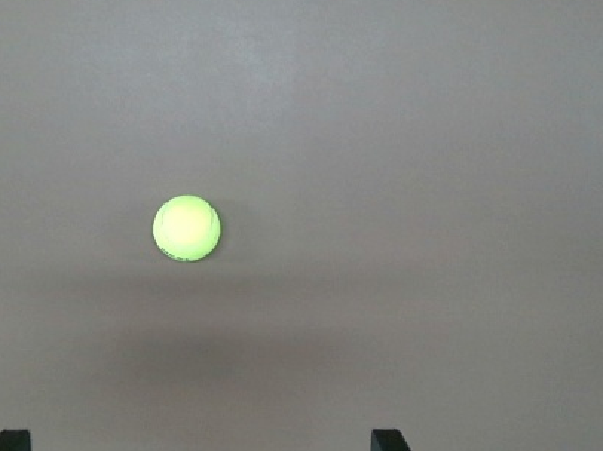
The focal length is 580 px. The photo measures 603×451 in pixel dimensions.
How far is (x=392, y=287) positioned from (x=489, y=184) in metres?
0.15

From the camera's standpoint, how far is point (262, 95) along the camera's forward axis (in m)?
0.59

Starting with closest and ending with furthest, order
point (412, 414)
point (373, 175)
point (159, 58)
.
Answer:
point (159, 58)
point (373, 175)
point (412, 414)

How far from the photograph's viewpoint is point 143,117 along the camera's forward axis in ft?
1.90

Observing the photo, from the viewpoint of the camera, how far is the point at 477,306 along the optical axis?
25.51 inches

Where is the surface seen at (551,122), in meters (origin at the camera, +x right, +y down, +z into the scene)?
(0.259, -0.108, 0.629)

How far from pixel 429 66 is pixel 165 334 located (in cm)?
39.6

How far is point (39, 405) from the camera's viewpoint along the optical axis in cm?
60.7

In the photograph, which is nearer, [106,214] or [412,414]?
[106,214]

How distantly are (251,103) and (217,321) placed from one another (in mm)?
234

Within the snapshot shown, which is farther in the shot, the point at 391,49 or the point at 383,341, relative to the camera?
the point at 383,341

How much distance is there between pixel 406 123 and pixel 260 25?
0.592 feet

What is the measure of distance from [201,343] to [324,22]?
360 mm

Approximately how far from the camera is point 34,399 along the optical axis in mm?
605

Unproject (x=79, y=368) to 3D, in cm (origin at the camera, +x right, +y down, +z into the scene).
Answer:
(-24.2, 15.7, 60.6)

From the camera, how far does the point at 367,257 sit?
2.054 ft

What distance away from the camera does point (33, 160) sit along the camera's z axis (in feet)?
1.87

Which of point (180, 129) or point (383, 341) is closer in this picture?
point (180, 129)

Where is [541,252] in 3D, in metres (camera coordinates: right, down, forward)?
(0.256, 0.029, 0.648)

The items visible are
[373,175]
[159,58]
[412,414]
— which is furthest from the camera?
[412,414]

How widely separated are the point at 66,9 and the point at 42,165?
0.16 m

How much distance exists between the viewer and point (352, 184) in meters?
0.61

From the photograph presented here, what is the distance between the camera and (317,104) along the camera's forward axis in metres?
0.60
